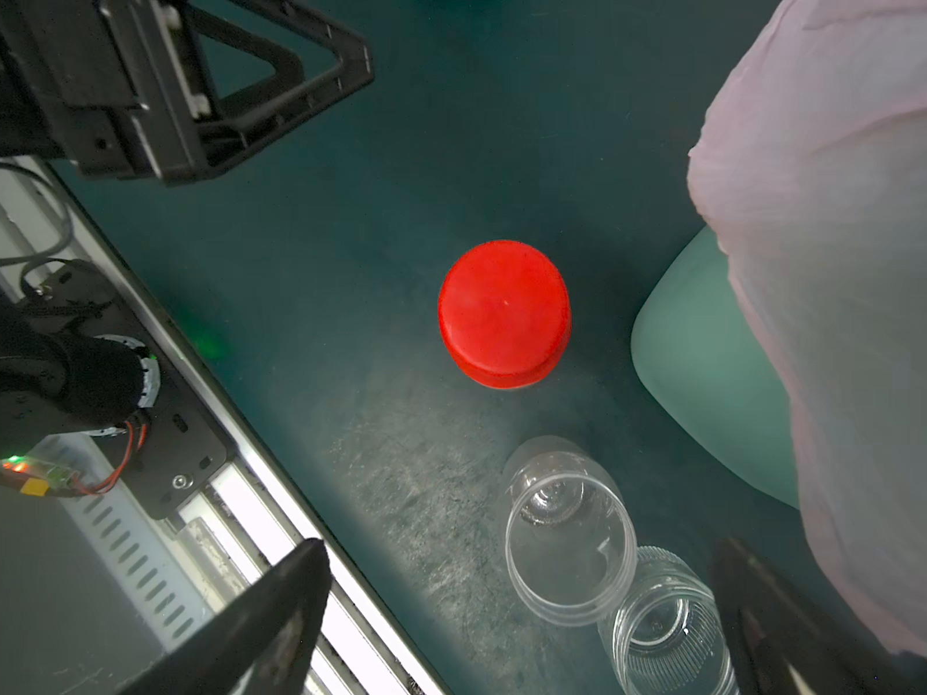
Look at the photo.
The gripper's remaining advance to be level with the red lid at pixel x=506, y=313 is 114 millimeters.
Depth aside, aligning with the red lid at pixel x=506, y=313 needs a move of 6 millimeters to the left and 12 millimeters up.
